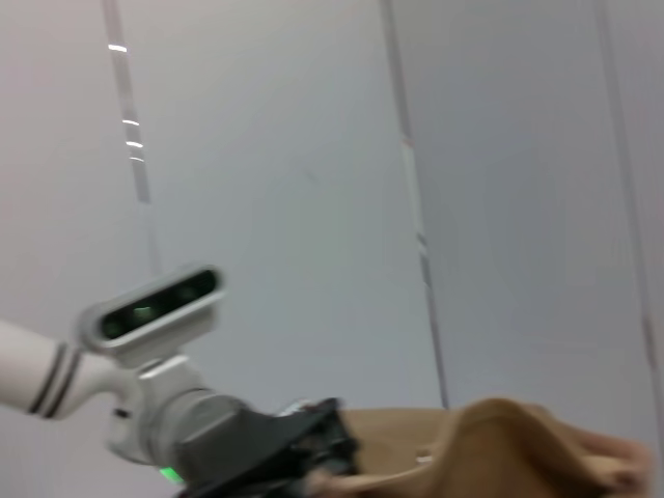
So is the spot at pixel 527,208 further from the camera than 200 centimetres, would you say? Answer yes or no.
No

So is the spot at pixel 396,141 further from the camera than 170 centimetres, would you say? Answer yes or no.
No

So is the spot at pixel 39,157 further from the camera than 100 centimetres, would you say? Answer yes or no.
No

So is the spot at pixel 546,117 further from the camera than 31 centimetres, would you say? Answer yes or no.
Yes

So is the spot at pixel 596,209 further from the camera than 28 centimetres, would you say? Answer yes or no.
Yes

